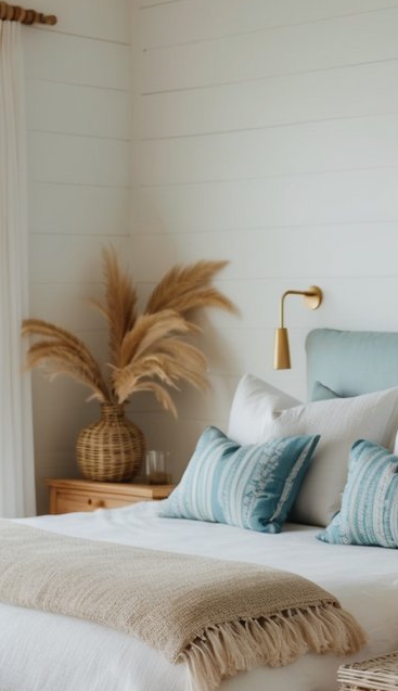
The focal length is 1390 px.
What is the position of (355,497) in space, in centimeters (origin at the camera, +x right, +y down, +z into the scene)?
(41, 40, 367)

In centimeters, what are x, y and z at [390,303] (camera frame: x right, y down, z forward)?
(63, -14, 461)

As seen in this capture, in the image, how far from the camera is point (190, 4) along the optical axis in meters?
5.29

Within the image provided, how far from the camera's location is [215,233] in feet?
17.1

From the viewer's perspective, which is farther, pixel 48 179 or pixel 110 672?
pixel 48 179

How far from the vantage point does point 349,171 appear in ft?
15.6

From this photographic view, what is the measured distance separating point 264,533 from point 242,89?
74.0 inches

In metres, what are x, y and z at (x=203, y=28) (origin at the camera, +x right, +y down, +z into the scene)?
(0.01, -1.16, 5.25)

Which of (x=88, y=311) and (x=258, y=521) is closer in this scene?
(x=258, y=521)

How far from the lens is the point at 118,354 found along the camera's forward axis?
5.19m

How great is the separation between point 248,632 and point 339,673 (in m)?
0.19

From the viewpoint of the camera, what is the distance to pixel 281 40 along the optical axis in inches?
196

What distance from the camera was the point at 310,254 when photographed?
4871 millimetres

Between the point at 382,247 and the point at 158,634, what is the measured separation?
2.26m

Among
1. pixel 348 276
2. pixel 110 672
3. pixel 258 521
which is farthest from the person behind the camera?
pixel 348 276

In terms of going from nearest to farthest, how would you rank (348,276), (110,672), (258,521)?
(110,672) → (258,521) → (348,276)

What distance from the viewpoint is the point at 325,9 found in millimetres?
4837

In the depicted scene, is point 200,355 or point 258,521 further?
point 200,355

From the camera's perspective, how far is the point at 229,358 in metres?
5.13

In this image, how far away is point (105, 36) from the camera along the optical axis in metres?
5.44

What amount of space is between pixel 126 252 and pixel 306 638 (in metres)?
2.95

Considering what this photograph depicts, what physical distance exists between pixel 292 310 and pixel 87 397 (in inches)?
37.6

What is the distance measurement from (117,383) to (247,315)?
53 cm
